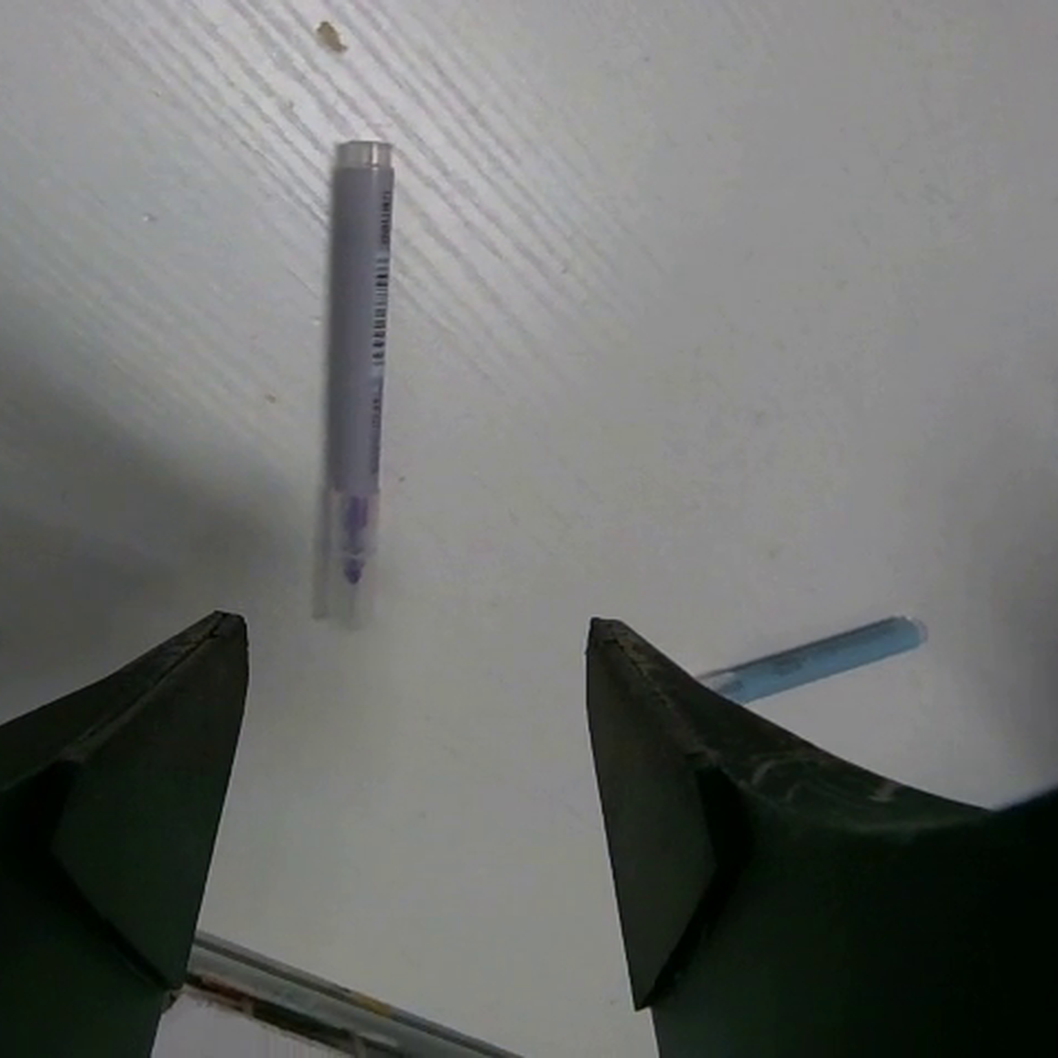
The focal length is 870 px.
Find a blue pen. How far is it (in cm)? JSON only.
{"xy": [880, 640], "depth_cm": 30.7}
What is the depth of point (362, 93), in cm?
19.1
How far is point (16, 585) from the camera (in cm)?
20.4
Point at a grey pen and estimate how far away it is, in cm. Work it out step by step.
Location: (360, 270)
Endpoints: (349, 622), (365, 142)
Span in pixels = √((365 − 349)² + (622 − 142)²) = 480 px
True span ≈ 12.0 cm
Depth = focal length × true span / span in pixels = 870 × 12.0 / 480 = 21.8 cm
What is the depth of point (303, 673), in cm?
23.9
